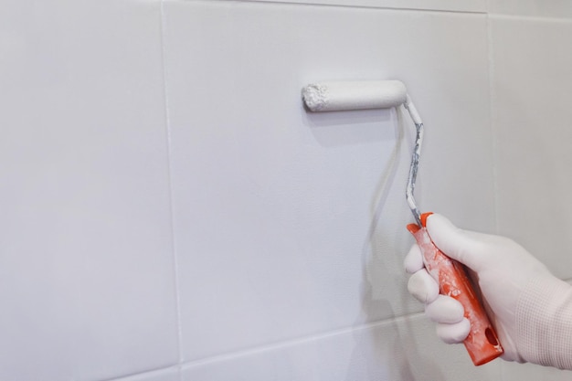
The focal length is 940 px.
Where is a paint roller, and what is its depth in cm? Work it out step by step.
Location: (431, 253)
Endpoints: (352, 83), (494, 357)
Size in the image = sqrt((494 - 352)**2 + (357 - 83)**2) = 309 px
True size ~ 27.1 cm
Distance = focal length * true size / size in the image = 940 * 27.1 / 309 = 82.4 cm
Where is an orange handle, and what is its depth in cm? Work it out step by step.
Location: (462, 293)
Endpoints: (415, 224), (493, 359)
Size in the image = sqrt((493 - 415)**2 + (359 - 224)**2) = 156 px
True size ~ 13.4 cm
Distance = focal length * true size / size in the image = 940 * 13.4 / 156 = 80.7 cm
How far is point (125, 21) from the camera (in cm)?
75.8
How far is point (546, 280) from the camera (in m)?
0.812
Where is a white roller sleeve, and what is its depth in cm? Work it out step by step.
Location: (354, 95)
Endpoints: (302, 97), (407, 92)
Size in the image = sqrt((407 - 302)**2 + (97 - 92)**2) = 105 px
True size ~ 9.3 cm
Distance = focal length * true size / size in the image = 940 * 9.3 / 105 = 83.3 cm
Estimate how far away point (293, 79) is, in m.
0.837
